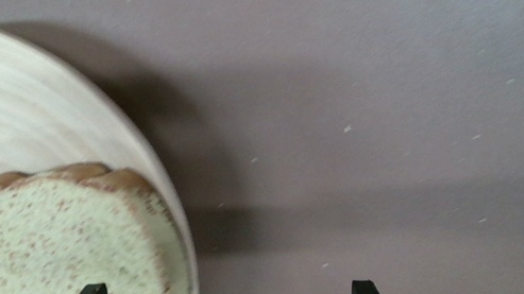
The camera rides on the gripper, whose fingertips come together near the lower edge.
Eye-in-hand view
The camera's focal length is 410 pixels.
[INFO] remaining TCP advance to the plate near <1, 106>: 9.3 cm.
[INFO] wrist frame vert delta from the gripper's centerline to the plate: Up 7.0 cm.
[INFO] sideways move to the bread near <57, 230>: Left 10.0 cm.
[INFO] the plate lateral position vs fingertips: Left 14.3 cm.
[INFO] the bread near <57, 230> approach-axis distance ahead of gripper: 6.6 cm.
